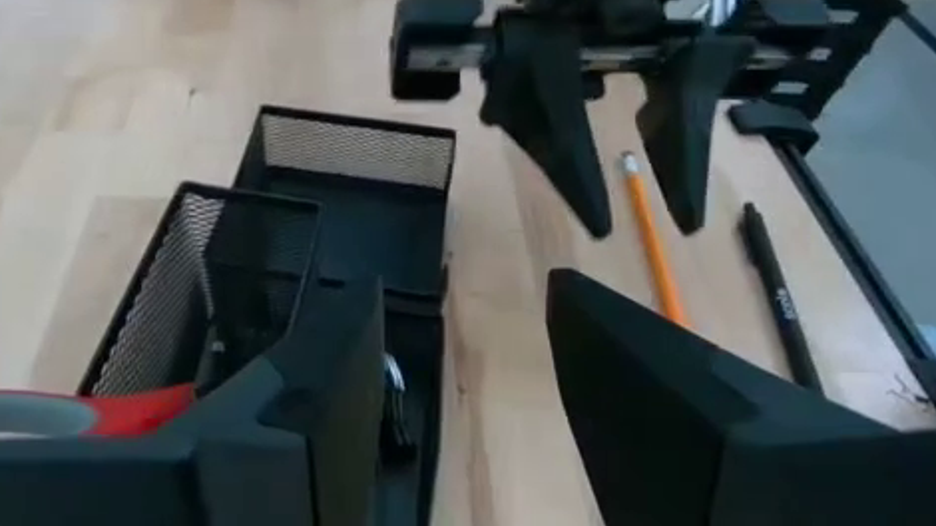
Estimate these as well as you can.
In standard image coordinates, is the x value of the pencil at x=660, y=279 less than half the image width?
no
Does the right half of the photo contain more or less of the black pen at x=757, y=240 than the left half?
more
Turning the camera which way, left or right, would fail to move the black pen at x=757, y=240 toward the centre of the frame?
left
